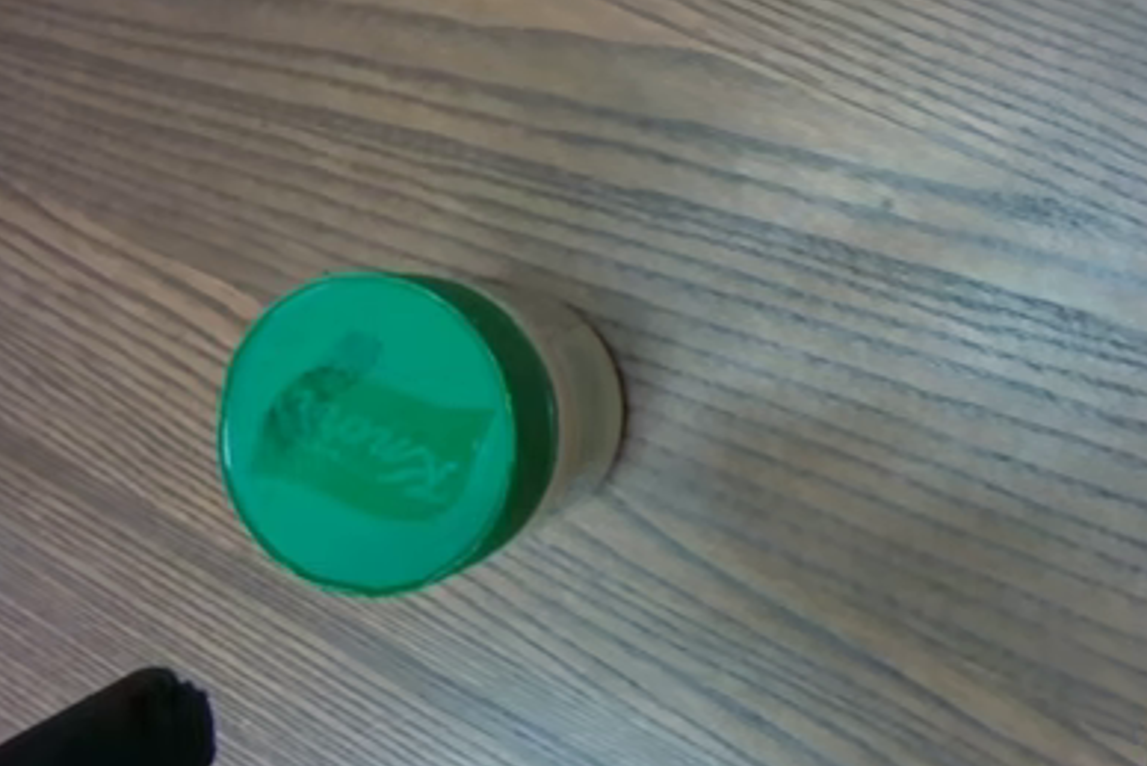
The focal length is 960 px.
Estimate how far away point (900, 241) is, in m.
0.252
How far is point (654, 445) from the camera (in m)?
0.266
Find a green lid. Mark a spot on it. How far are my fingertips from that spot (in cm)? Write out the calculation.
Where the fingertips would meet: pixel (696, 727), depth ≈ 9.5 cm
Green lid: pixel (388, 403), depth ≈ 18.9 cm
Ahead = object depth − fingertip depth = 18.9 − 9.5 = 9.4 cm
Right of the fingertips ≈ -6.1 cm
Down from the fingertips ≈ -2.9 cm
Total distance = √(ahead² + right² + down²) = √(9.4² + (-6.1)² + (-2.9)²) = 11.6 cm
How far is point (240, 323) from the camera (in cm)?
28.8
